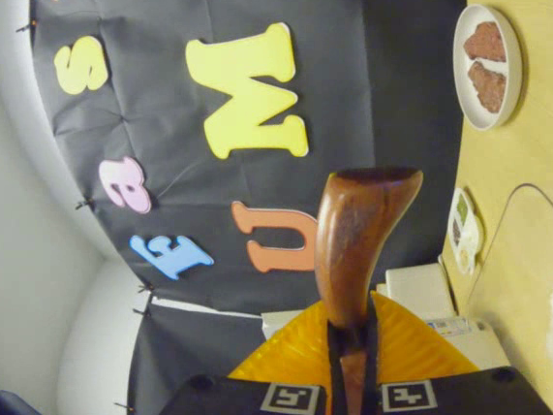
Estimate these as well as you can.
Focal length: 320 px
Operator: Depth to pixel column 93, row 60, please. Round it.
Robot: around 76 centimeters
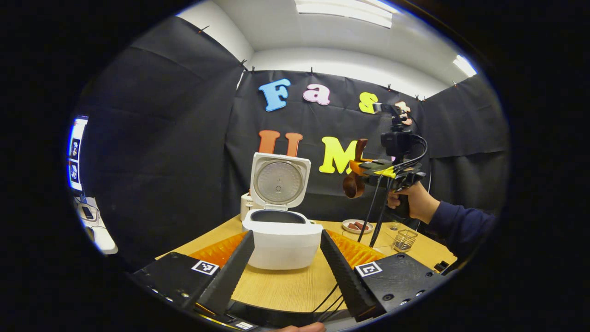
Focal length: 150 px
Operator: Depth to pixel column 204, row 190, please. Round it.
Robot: around 84 centimeters
